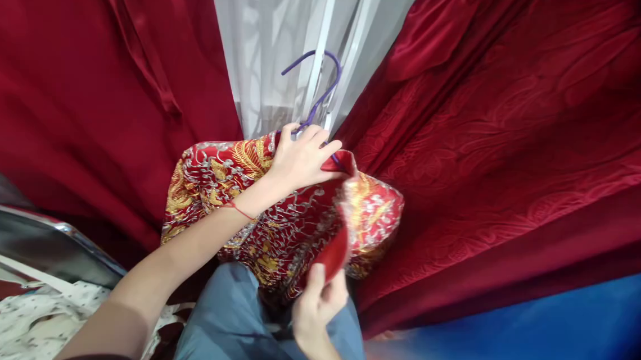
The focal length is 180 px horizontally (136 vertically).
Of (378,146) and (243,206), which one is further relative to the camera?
(378,146)

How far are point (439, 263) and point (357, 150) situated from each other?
0.886ft

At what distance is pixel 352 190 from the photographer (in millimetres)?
230

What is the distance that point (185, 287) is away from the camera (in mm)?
649

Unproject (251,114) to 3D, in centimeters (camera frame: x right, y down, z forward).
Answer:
(-19.9, -25.0, 49.2)

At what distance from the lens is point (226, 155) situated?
0.265 m

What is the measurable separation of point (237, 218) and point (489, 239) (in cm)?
29.6

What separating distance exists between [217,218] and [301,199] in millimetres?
154

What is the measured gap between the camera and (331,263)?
216 mm

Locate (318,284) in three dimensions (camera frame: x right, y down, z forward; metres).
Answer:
(-0.003, 0.170, 0.212)

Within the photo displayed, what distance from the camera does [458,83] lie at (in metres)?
0.253

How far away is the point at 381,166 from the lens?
0.354 meters

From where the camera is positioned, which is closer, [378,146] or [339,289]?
[339,289]

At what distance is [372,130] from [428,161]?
0.365 feet

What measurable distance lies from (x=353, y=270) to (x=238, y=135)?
24.82 inches

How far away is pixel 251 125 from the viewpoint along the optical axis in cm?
51.5

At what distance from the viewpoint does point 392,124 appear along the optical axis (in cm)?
31.4

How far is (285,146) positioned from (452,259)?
0.992ft

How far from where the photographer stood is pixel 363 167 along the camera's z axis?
14.74 inches

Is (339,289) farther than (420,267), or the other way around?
(420,267)

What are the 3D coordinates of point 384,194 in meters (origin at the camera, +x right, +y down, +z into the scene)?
(0.093, 0.030, 0.292)
